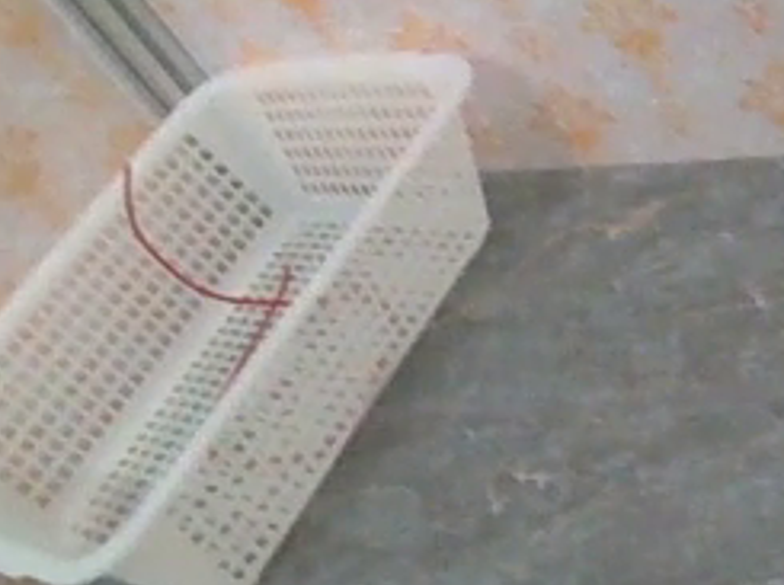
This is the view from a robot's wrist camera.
How much is the width of the white basket at pixel column 142, row 429?
(A) 29 in
(B) 14 in
(C) 61 in
(D) 6 in
-> B
How far away does the white basket at pixel column 142, row 429 sit from the point where this was shot?
(A) 46 in
(B) 105 in
(C) 31 in
(D) 70 in
-> C
